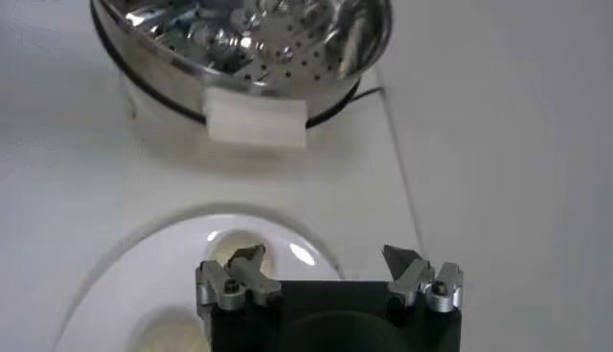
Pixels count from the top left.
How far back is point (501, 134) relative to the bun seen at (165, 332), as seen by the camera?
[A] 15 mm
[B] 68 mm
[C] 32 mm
B
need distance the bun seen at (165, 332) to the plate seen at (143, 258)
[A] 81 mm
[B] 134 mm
A
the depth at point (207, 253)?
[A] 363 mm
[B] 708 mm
A
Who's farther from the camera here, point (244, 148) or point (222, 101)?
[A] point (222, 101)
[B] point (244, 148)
B
